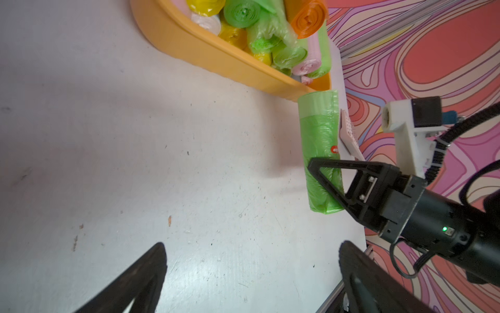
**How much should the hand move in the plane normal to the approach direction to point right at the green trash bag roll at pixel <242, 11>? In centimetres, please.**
Left by 0.9 cm, up by 13.2 cm.

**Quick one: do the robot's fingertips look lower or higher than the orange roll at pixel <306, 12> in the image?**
Lower.

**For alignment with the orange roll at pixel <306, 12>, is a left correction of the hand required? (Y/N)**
N.

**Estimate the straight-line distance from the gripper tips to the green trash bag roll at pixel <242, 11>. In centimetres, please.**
21.8 cm.

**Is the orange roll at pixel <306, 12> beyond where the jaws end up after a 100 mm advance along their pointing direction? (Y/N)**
Y.

